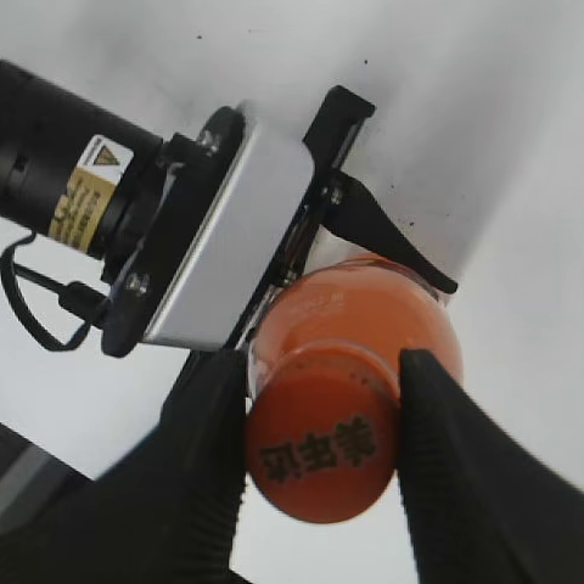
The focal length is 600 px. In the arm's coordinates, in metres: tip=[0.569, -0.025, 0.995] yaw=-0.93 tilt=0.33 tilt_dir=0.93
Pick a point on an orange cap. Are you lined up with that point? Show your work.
Orange cap: pixel (323, 449)
Where the gripper would land: (325, 396)
Error right in the picture: about 0.001 m
Error up in the picture: about -0.004 m
Picture right, in the arm's axes = (cos(yaw), sin(yaw)) = (cos(-0.93), sin(-0.93)) = (0.598, -0.802)
Picture up, in the arm's axes = (-sin(yaw), cos(yaw)) = (0.802, 0.598)
Move = error right * picture right + error up * picture up = 0.001 * (0.598, -0.802) + (-0.004) * (0.802, 0.598) = (-0.003, -0.003) m
New position = tip + move = (0.569, -0.025) + (-0.003, -0.003) = (0.566, -0.028) m
Distance to move = sqrt((-0.003)^2 + (-0.003)^2) = 0.004 m
Lined up (within 0.02 m)? 0.004 < 0.02, so yes
